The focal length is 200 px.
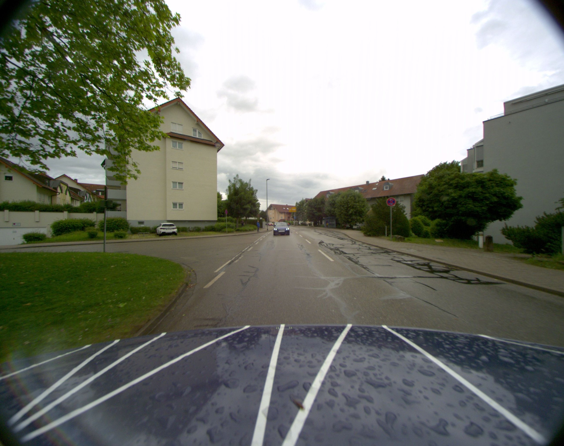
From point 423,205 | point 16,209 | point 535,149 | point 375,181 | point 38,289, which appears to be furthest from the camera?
point 375,181

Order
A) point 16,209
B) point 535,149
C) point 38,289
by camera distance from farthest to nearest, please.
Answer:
point 16,209 → point 535,149 → point 38,289

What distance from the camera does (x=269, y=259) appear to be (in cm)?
863

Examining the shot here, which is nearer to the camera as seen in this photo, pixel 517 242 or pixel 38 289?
pixel 38 289

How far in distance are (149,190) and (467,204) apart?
104ft

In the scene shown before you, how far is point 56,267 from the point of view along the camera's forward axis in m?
5.40

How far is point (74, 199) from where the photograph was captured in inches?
1962

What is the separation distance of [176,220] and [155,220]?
2448mm

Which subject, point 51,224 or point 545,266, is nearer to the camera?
point 545,266

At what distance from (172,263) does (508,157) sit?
2750 centimetres

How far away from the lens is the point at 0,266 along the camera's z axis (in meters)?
5.30

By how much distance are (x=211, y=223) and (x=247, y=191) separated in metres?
8.77

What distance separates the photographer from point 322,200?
187 ft

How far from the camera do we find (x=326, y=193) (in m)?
67.3

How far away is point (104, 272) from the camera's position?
17.9ft

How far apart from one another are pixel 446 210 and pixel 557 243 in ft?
21.8

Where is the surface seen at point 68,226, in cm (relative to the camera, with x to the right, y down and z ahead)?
(-2353, 17, 2176)

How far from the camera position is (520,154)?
56.1ft

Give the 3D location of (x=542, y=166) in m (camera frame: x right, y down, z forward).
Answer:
(21.27, -4.78, 16.26)

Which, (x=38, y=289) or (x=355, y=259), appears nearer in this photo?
(x=38, y=289)

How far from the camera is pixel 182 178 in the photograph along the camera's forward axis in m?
27.4

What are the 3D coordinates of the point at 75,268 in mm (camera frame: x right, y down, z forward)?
(-5575, 1166, 5320)

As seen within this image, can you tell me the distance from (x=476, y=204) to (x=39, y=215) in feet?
138
